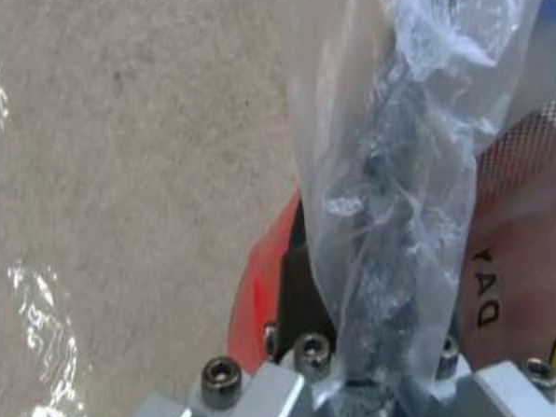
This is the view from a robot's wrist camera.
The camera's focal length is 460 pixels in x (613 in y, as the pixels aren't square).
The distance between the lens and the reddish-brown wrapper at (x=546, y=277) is 21.3 cm.
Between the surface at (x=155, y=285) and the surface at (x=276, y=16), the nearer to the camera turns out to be the surface at (x=155, y=285).
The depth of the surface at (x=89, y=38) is 48.5 cm.
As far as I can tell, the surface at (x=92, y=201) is 45.0 cm from the camera.
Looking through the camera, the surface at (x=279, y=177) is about 48.8 cm away.
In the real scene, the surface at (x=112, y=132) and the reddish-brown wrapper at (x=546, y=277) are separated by 39.8 cm, point to point.
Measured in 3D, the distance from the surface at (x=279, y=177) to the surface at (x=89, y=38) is 22.2 cm.
